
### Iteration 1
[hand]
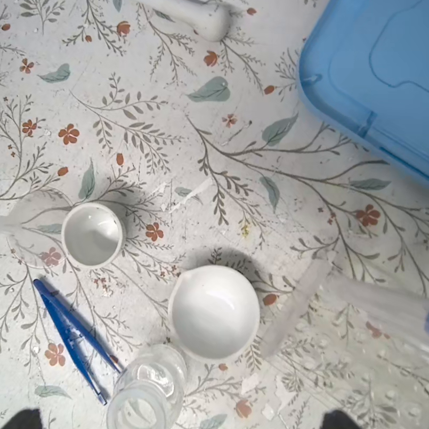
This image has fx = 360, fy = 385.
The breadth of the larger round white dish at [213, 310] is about 65 mm.
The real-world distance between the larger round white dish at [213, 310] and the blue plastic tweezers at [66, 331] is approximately 119 mm.

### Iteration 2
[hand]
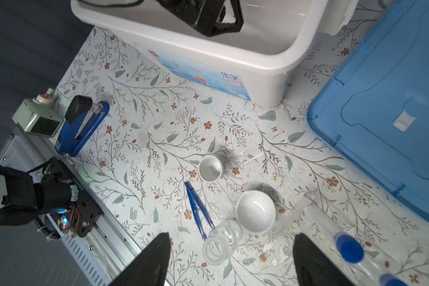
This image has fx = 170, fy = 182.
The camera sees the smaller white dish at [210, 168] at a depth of 324 mm.
